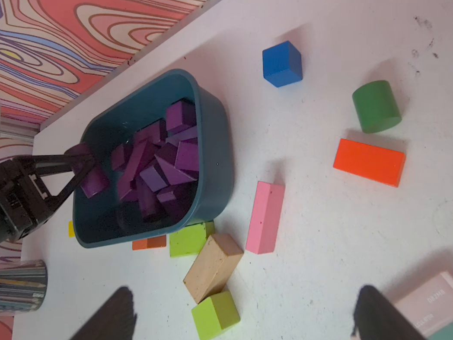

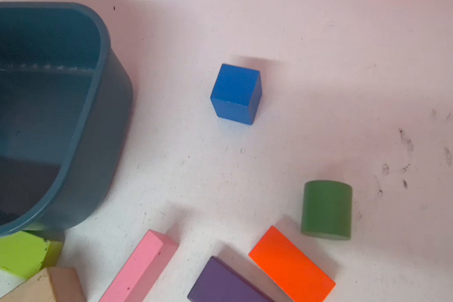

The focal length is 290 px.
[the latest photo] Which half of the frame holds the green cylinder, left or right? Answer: Right
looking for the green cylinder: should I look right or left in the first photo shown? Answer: Right
